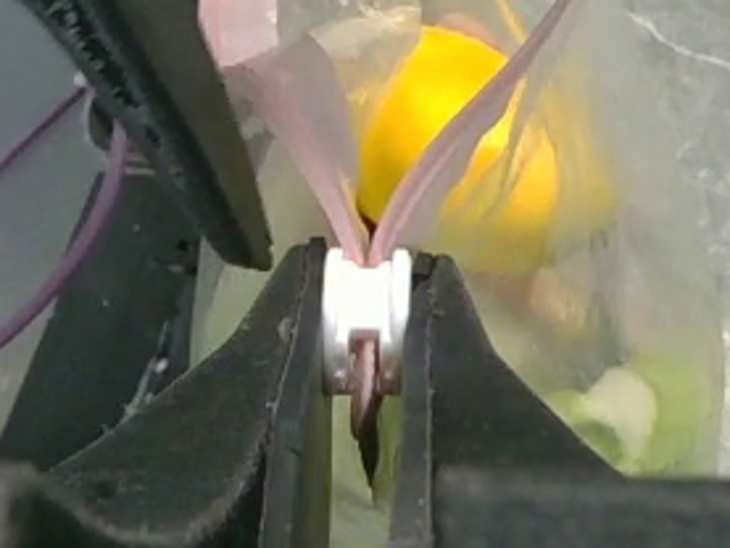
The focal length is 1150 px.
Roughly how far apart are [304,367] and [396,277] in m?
0.03

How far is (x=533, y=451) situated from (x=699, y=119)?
0.47 metres

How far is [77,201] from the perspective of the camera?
22.15 inches

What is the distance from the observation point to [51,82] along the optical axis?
1.991 feet

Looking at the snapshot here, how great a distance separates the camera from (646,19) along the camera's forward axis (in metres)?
0.56

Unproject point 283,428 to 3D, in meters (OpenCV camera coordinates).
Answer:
(-0.006, 0.012, 0.091)

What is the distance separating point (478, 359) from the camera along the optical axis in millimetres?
106

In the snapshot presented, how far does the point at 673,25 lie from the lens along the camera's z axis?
556 mm

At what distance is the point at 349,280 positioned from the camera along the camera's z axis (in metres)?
0.13

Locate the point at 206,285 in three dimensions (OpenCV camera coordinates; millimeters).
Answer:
(-70, 4, 520)

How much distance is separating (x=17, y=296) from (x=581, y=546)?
536mm

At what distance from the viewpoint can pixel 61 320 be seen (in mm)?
526

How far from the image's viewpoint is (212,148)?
5.50 inches

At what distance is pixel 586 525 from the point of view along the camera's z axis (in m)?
0.03

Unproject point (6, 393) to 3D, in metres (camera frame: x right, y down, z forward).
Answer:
(-0.155, 0.051, 0.516)
